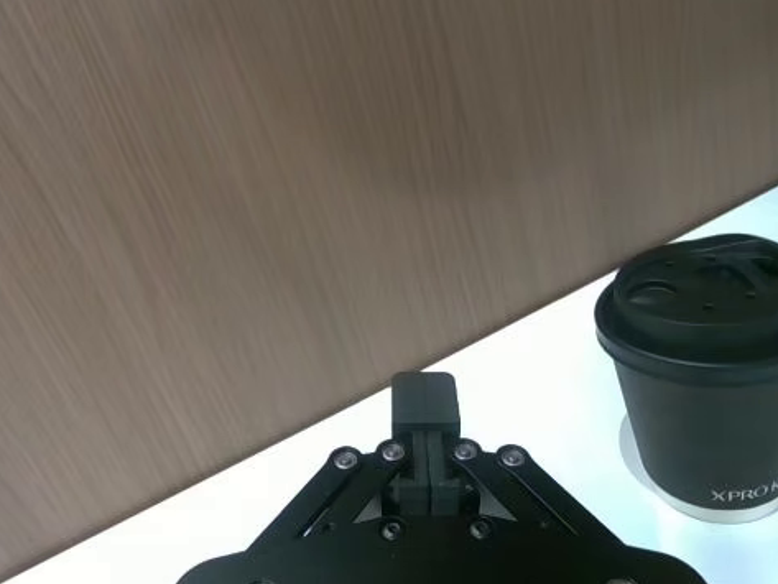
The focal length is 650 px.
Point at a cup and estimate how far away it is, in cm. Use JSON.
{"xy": [713, 372], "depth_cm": 23.1}
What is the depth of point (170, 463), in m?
0.385
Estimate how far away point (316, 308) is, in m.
0.396
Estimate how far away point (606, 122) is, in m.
0.450
